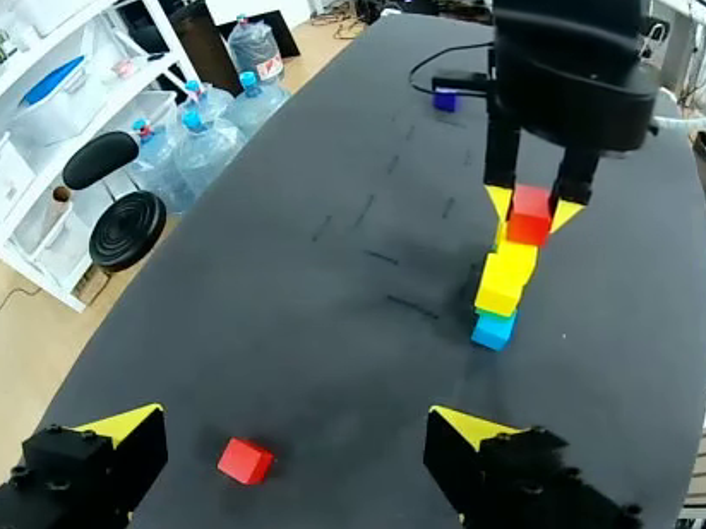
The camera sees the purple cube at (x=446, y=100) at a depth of 457 millimeters.
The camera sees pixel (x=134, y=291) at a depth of 376 millimeters.
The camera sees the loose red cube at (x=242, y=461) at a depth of 244 millimeters.
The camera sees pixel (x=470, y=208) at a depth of 379 millimeters.
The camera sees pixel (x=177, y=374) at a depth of 317 millimeters.
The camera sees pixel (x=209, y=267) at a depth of 380 millimeters.
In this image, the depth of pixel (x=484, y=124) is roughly 450 millimeters.
